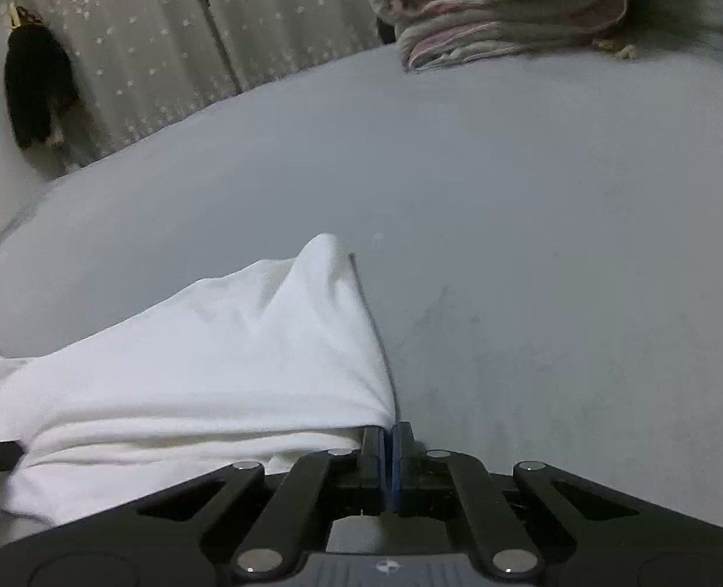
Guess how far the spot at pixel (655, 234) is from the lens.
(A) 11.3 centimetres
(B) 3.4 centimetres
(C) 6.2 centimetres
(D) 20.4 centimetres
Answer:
D
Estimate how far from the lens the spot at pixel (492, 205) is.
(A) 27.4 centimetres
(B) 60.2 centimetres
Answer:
A
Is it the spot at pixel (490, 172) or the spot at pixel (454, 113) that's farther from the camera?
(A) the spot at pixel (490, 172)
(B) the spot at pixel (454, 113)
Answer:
B
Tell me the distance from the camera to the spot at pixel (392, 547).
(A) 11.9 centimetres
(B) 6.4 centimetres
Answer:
A
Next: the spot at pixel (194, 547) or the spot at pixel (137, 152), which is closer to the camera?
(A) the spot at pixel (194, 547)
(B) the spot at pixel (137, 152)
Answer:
A
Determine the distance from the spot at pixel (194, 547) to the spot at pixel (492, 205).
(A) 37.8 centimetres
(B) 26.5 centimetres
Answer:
B
